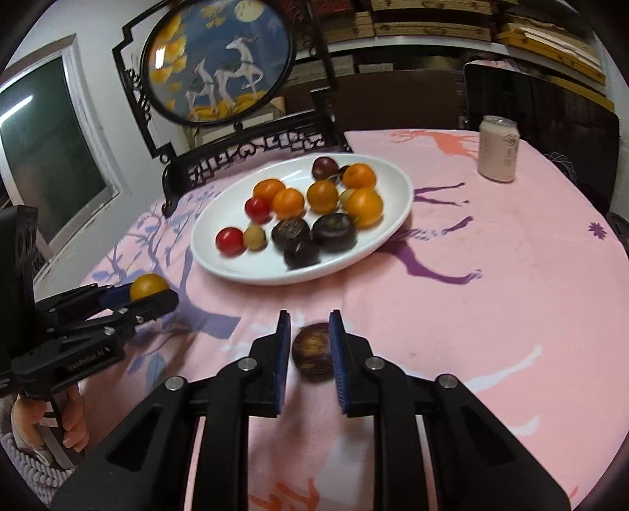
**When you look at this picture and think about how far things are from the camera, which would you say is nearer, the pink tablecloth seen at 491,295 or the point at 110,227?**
I'd say the pink tablecloth seen at 491,295.

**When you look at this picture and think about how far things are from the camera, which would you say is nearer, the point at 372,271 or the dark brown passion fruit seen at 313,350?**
I'd say the dark brown passion fruit seen at 313,350.

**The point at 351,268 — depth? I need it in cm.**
I'd say 21.0 cm.

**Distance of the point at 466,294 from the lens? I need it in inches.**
About 6.3 in from the camera.

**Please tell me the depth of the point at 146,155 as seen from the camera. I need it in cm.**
Somewhere near 105.6 cm.

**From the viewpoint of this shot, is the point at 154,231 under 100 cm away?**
Yes

